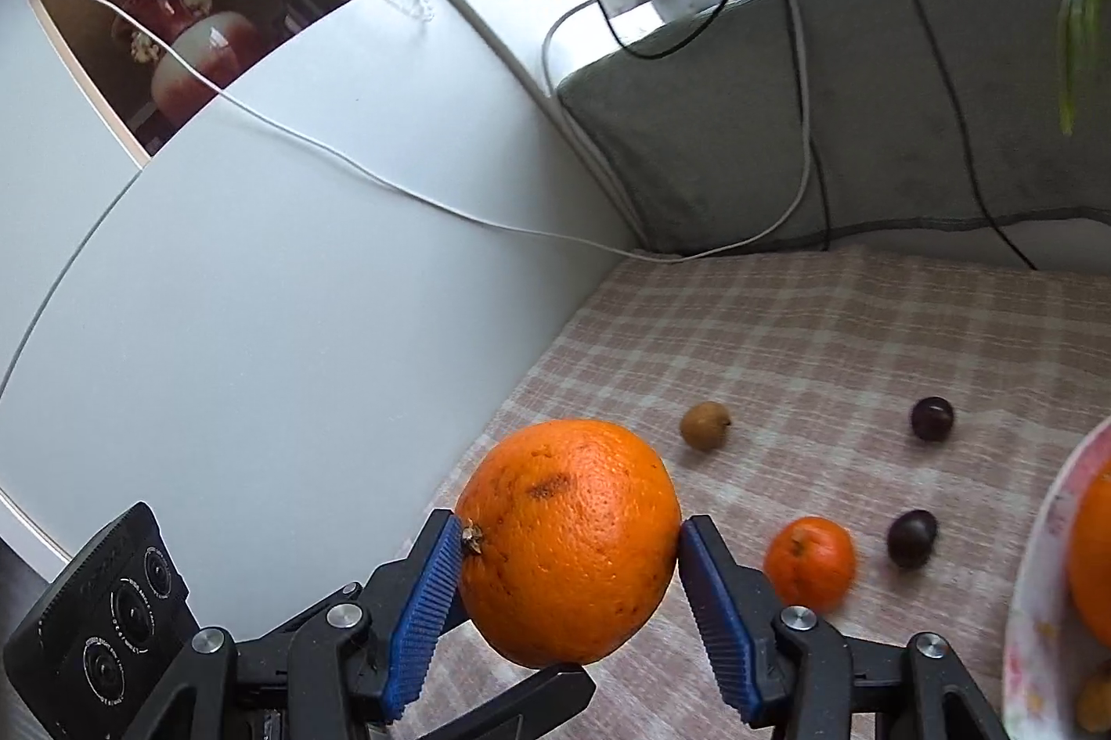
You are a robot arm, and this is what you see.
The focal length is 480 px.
Cropping steadily from the left border, which object starts losing pixels first: the large orange seen at (x=571, y=541) or the tangerine seen at (x=809, y=562)?
(1) the large orange (2) the tangerine
(1)
For someone behind the camera facing the same way, is the white cabinet seen at (x=250, y=338) on their left-hand side?
(1) yes (2) no
(1)
If the photo were rotated 90 degrees clockwise, would the large orange seen at (x=571, y=541) appear below or above the tangerine seen at (x=809, y=562)?
(1) below (2) above
(2)
If a radar at the camera scanned the scene, which of the loquat or the tangerine seen at (x=809, y=562) would give the shorter echo delay?
(1) the loquat (2) the tangerine
(2)
